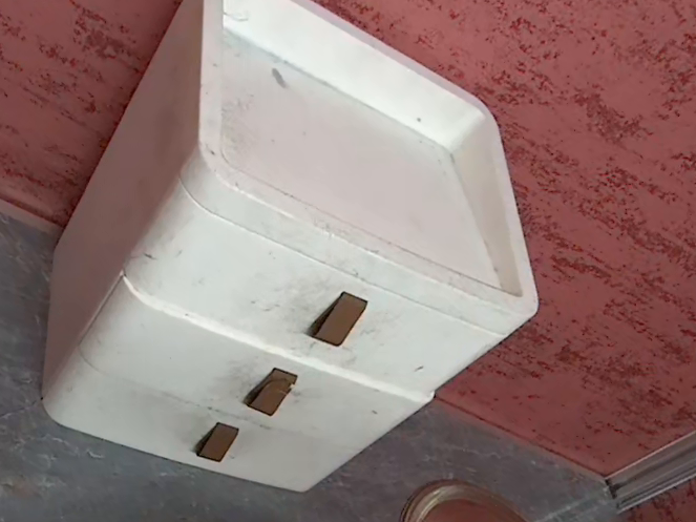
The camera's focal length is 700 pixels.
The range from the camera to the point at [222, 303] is 17.8 in.
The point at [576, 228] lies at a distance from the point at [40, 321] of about 19.8 in.
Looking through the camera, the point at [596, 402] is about 37.1 in away.
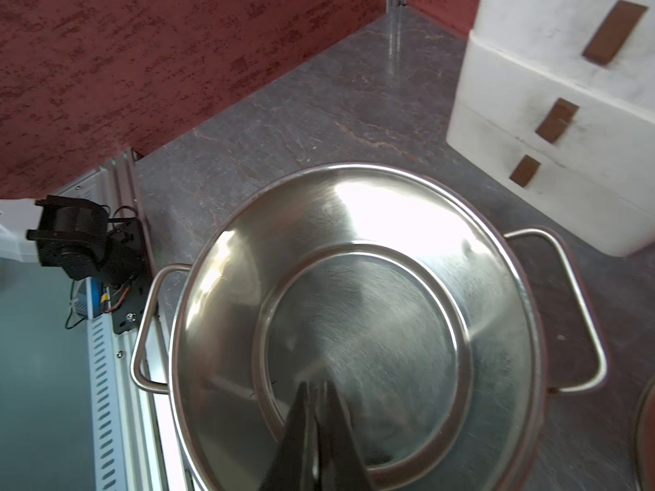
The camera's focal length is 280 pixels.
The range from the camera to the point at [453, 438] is 11.2 in.
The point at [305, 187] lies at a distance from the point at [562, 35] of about 10.5 in.
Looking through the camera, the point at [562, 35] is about 10.1 in away.
